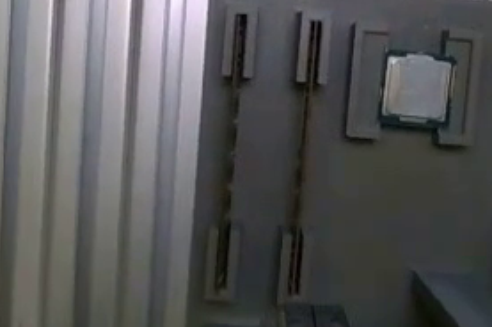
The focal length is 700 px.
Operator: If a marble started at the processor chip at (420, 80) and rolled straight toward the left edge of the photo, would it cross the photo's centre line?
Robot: Yes
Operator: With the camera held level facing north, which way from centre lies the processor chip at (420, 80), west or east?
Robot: East
